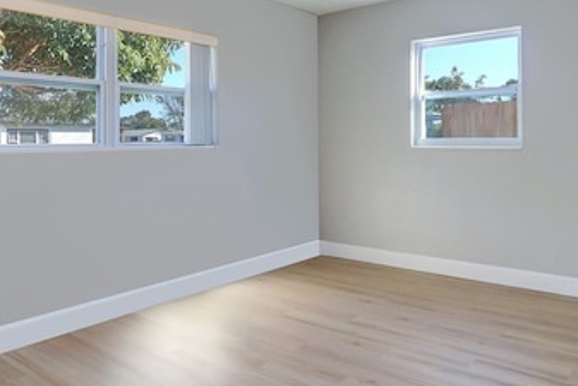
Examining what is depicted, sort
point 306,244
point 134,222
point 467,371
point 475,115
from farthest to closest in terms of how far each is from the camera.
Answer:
point 306,244 → point 475,115 → point 134,222 → point 467,371

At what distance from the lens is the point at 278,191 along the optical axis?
4905 mm

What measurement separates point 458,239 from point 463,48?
1676 millimetres

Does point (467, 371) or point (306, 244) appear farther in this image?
point (306, 244)

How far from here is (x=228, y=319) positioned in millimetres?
3532

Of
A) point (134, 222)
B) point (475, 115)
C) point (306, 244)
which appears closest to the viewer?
point (134, 222)

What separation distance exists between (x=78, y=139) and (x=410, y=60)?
2.97m

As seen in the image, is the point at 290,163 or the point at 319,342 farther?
the point at 290,163

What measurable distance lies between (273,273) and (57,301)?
2007 millimetres

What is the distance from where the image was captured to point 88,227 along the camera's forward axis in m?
3.39

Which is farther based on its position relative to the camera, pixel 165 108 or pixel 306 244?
pixel 306 244

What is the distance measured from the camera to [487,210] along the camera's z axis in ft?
14.3

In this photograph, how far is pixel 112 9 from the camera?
3353 millimetres

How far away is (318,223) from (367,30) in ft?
6.77

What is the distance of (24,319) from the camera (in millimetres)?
3089

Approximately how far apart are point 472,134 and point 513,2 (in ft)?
3.72

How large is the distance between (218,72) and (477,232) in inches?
102

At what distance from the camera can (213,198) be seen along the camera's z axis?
4.24 meters

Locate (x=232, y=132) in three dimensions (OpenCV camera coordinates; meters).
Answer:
(-0.49, -0.53, 4.33)

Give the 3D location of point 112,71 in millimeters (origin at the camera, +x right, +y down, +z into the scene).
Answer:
(-1244, -861, 3435)

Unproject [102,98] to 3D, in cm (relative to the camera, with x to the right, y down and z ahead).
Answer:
(-131, -67, 343)

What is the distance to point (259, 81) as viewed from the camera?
456 cm

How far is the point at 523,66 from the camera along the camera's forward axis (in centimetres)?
404
